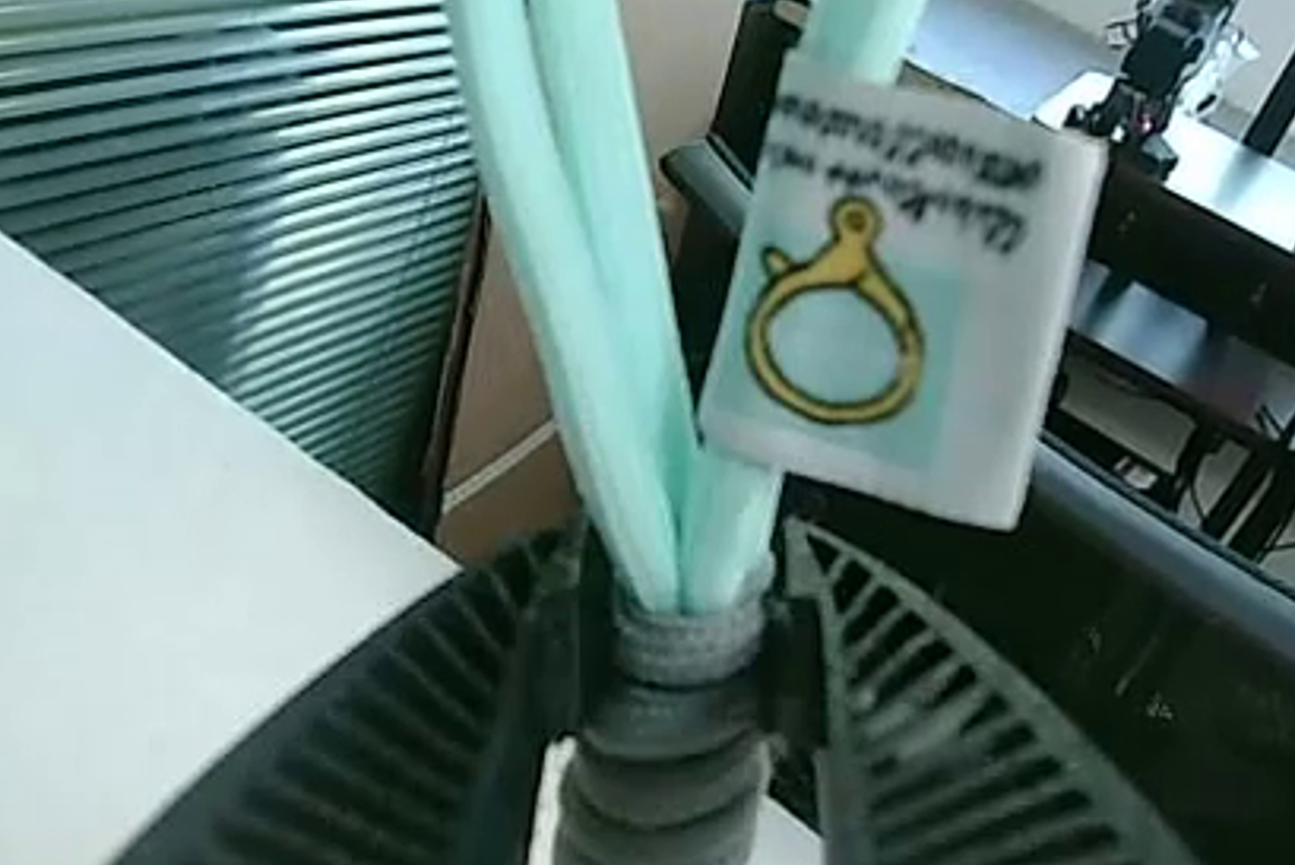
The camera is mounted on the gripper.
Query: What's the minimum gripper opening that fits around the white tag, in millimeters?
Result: approx. 26 mm
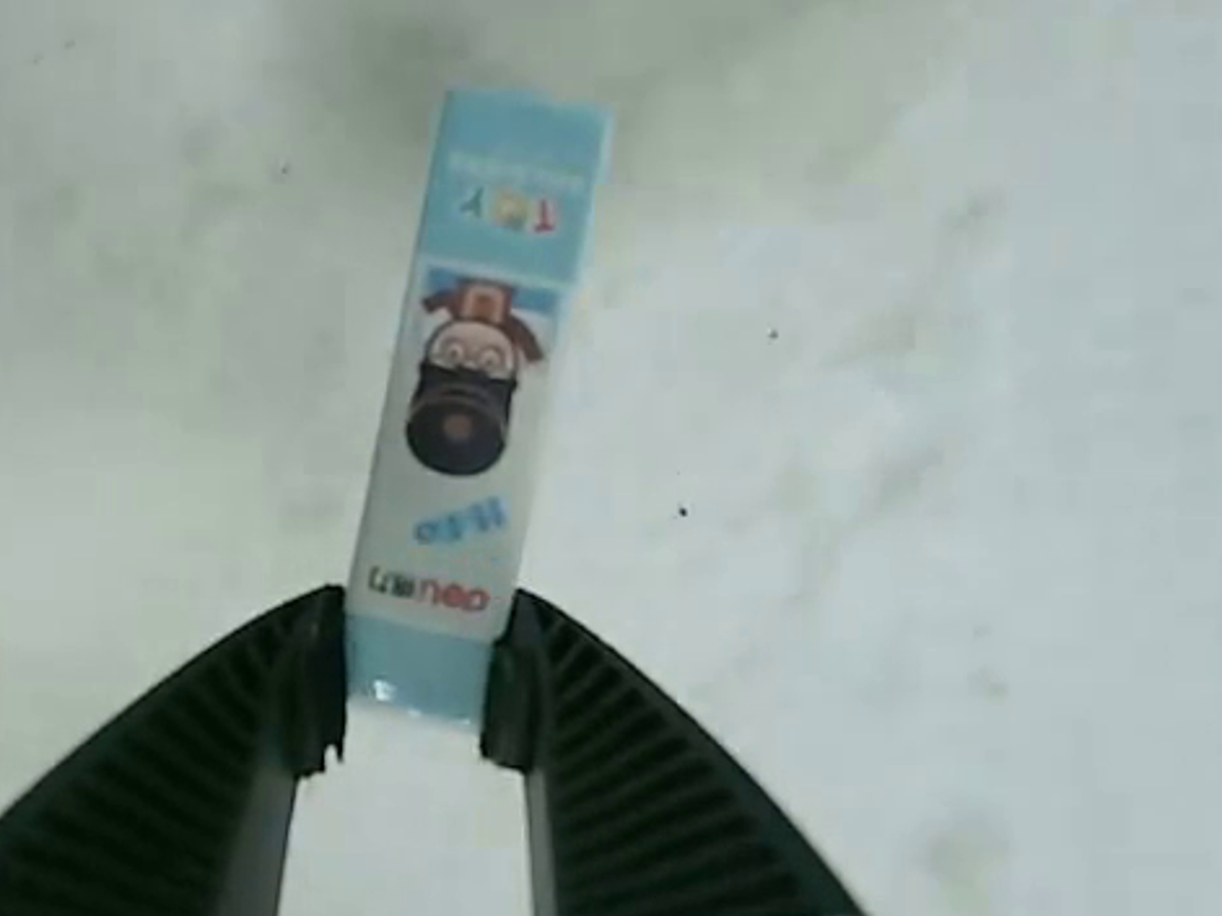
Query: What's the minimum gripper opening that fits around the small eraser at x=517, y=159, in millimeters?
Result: approx. 17 mm
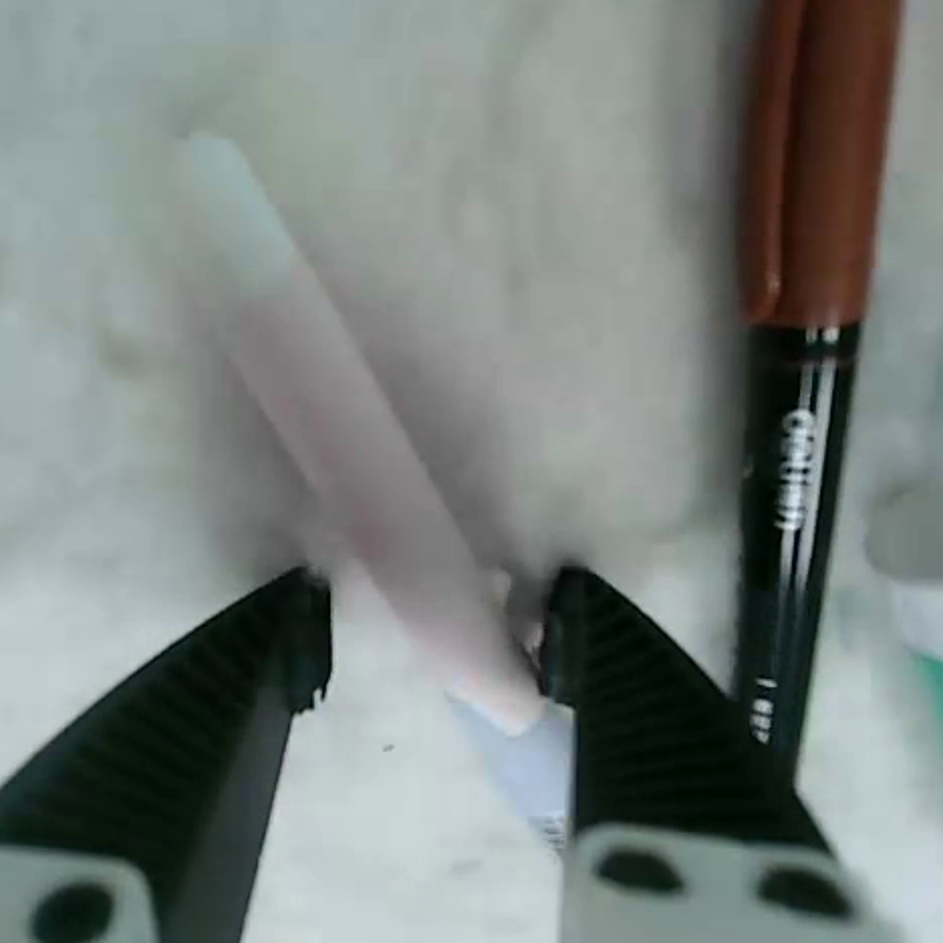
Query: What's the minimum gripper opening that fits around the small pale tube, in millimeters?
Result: approx. 16 mm
